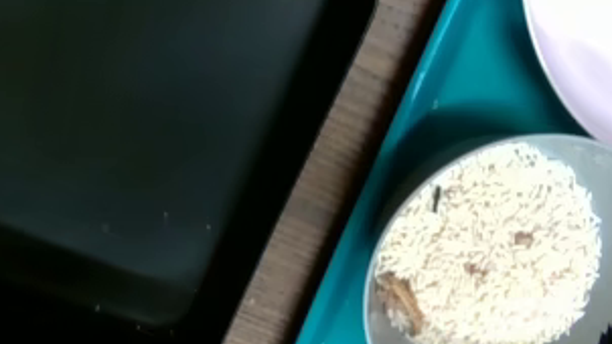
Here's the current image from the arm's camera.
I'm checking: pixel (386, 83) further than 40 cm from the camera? No.
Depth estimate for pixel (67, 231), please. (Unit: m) 0.261 m.
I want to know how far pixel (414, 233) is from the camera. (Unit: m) 0.259 m.
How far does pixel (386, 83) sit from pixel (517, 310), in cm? 10.6 cm.
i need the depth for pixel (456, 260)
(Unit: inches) 10.4 in.
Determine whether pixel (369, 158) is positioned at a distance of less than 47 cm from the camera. Yes.
